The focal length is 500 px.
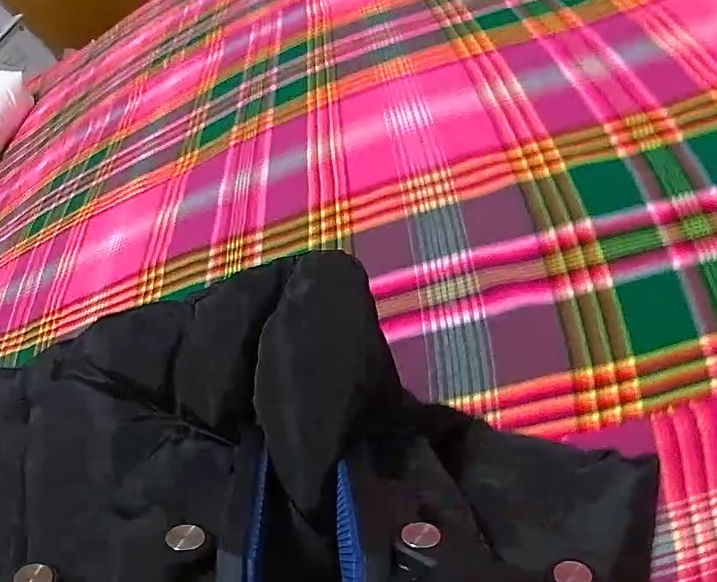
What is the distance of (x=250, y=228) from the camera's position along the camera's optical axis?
0.32 m

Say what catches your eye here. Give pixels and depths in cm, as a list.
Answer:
- jacket (317, 340): 11.7 cm

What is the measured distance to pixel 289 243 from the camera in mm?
301

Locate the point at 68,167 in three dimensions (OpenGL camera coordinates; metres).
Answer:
(-0.374, 0.169, -0.556)

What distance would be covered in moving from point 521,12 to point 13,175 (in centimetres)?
80.8

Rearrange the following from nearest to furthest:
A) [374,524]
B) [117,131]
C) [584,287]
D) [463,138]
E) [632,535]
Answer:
[374,524] < [632,535] < [584,287] < [463,138] < [117,131]

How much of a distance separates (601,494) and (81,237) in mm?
471

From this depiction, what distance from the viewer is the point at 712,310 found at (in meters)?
0.18

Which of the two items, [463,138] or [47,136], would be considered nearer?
[463,138]

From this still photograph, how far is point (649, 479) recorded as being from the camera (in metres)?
0.14

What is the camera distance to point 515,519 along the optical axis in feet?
0.46

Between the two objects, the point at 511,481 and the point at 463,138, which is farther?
the point at 463,138

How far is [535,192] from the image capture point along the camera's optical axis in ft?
0.82

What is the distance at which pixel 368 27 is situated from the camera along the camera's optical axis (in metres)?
0.41

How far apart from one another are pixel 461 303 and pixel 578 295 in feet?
0.19

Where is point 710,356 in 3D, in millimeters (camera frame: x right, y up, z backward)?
(152, -25, -171)

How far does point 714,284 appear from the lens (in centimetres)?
18.3
